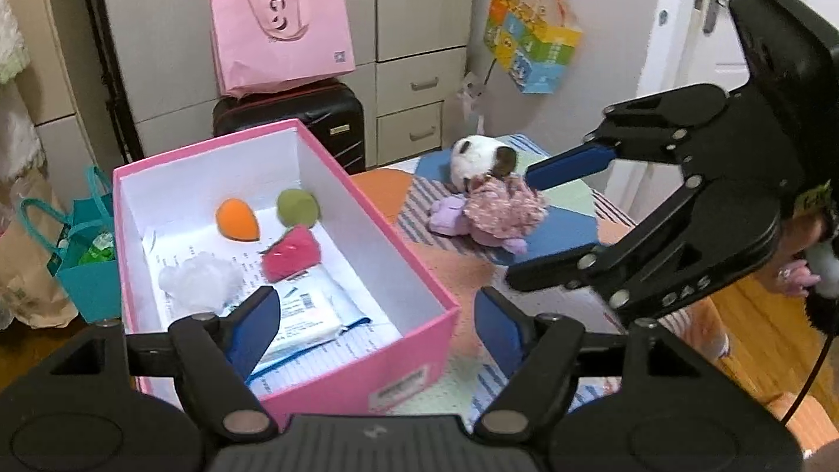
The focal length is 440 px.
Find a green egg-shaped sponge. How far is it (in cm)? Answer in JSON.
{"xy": [298, 206], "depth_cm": 46.6}
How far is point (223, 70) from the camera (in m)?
0.911
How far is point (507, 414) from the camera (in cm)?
6.2
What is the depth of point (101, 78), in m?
1.106
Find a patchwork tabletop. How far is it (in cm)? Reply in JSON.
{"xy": [574, 229], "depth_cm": 48.6}
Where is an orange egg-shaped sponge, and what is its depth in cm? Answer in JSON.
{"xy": [236, 220], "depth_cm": 45.2}
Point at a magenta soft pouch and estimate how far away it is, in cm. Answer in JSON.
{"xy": [292, 253], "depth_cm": 40.4}
